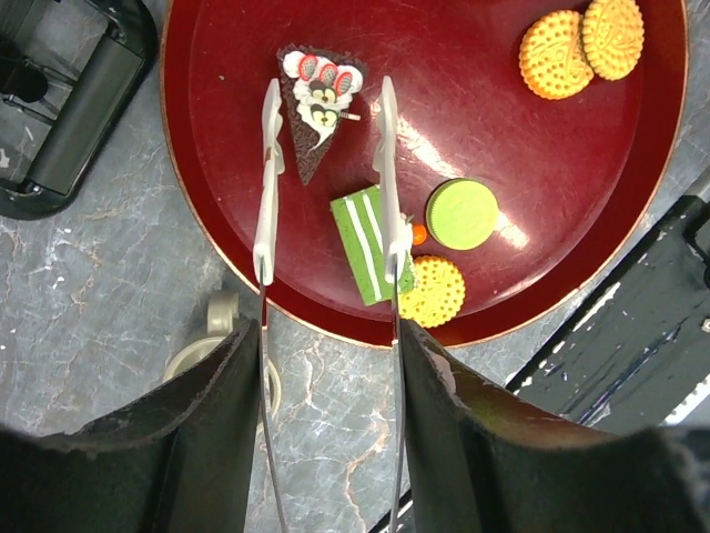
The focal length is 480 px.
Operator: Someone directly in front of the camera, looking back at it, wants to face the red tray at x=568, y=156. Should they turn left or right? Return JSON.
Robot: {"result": "left"}
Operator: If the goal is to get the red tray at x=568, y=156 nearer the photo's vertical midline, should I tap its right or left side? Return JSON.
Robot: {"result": "right"}
